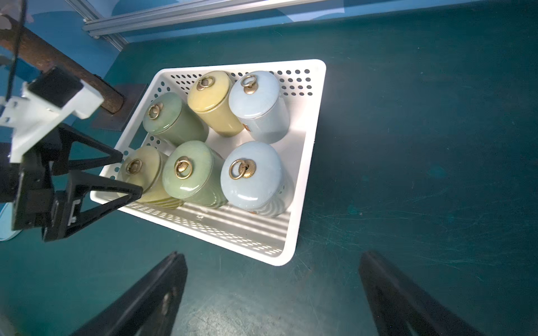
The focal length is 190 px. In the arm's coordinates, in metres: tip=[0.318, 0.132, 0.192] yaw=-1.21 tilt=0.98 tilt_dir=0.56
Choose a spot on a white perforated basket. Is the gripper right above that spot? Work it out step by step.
White perforated basket: at (308, 163)
Where the gripper would land: (308, 267)
Error right in the image ≈ 0.017 m
Error up in the image ≈ 0.104 m
Image right, in the arm's axes = (cos(yaw), sin(yaw)) = (cos(-1.21), sin(-1.21)) = (0.353, -0.936)
Image up, in the arm's axes = (-sin(yaw), cos(yaw)) = (0.936, 0.353)
Move = error right · image right + error up · image up = 0.017 · (0.353, -0.936) + 0.104 · (0.936, 0.353) = (0.103, 0.021) m
New position = tip + move = (0.318, 0.132) + (0.103, 0.021) = (0.421, 0.153) m
Distance to move = √(0.103² + 0.021²) = 0.105 m
Lined up (within 0.02 m)? 0.105 ≥ 0.02, so no
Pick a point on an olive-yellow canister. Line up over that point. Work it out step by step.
Olive-yellow canister: at (140, 171)
Where the gripper would land: (308, 267)
Error right in the image ≈ -0.226 m
Error up in the image ≈ 0.114 m
Image right, in the arm's axes = (cos(yaw), sin(yaw)) = (cos(-1.21), sin(-1.21)) = (0.353, -0.936)
Image up, in the arm's axes = (-sin(yaw), cos(yaw)) = (0.936, 0.353)
Move = error right · image right + error up · image up = -0.226 · (0.353, -0.936) + 0.114 · (0.936, 0.353) = (0.027, 0.252) m
New position = tip + move = (0.318, 0.132) + (0.027, 0.252) = (0.345, 0.384) m
Distance to move = √(0.027² + 0.252²) = 0.253 m
Lined up to begin with (within 0.02 m)? 0.253 ≥ 0.02, so no
